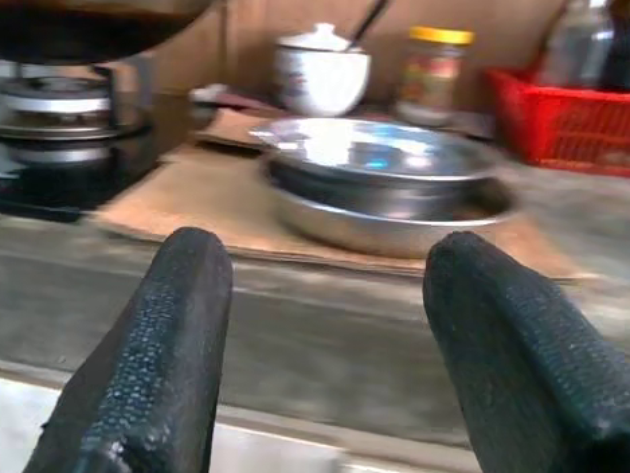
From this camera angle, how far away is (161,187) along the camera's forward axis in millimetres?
387

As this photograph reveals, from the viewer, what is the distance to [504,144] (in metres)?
0.673

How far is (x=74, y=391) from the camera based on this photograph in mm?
61

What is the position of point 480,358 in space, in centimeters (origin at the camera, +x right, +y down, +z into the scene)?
(2.4, 1.7, 8.1)

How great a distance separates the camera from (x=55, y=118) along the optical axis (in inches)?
20.60

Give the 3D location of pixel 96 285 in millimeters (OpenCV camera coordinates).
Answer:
(-120, 27, 295)

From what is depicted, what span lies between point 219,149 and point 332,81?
0.777ft

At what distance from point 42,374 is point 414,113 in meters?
0.539

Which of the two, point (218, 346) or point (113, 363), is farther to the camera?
point (218, 346)

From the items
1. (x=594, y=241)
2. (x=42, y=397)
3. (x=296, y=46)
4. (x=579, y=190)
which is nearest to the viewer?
(x=42, y=397)

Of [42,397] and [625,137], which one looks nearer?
[42,397]

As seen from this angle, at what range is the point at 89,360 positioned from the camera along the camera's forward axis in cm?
6.3

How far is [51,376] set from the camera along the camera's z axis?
0.329 m

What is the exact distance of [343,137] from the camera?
423mm

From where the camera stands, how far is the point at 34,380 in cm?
33.2

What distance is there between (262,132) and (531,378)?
12.34 inches

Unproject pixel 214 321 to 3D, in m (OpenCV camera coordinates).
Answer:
(-0.015, 0.013, 0.083)

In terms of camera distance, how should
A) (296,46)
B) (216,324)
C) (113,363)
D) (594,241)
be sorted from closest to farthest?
(113,363) < (216,324) < (594,241) < (296,46)

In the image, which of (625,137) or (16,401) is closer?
(16,401)

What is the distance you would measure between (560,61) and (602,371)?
0.599 metres

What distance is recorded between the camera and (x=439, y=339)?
0.101m

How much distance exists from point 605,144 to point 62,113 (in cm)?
55.5
